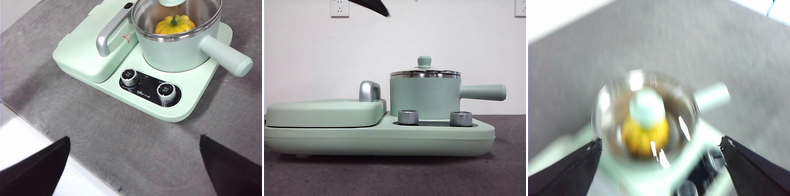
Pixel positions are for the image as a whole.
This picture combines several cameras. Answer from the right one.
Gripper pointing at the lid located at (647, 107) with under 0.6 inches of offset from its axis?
No

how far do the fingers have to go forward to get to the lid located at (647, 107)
Approx. 11.5 centimetres

